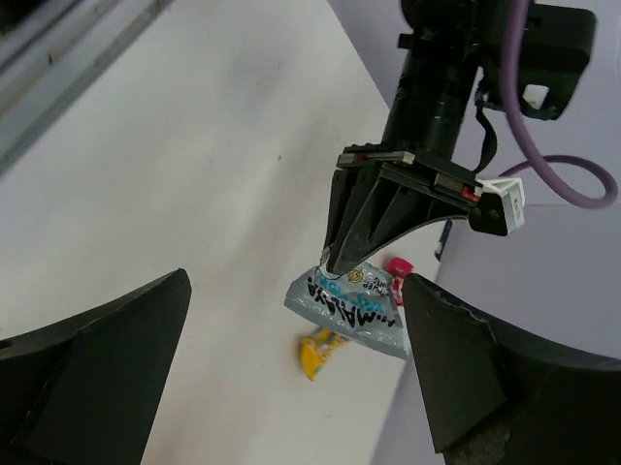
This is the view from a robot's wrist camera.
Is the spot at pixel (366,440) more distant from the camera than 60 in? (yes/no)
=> No.
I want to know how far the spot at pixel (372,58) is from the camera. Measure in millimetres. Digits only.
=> 669
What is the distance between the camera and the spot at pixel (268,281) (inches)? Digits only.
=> 19.9
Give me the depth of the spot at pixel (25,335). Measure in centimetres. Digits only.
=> 8.1
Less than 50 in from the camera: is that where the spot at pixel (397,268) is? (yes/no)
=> Yes.
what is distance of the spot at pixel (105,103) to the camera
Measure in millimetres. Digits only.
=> 354
